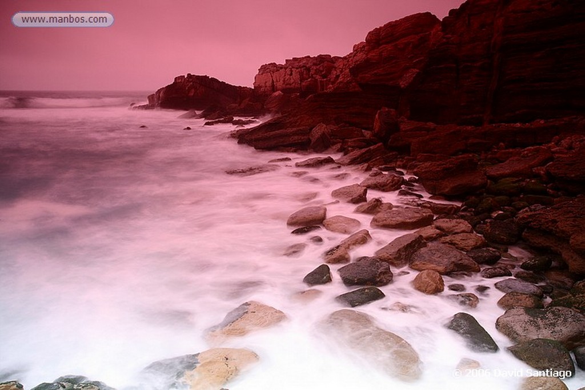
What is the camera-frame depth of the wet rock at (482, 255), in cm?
346.7
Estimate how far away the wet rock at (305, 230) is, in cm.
451.2
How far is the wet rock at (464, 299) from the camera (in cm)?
289.8
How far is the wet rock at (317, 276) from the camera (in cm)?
337.1
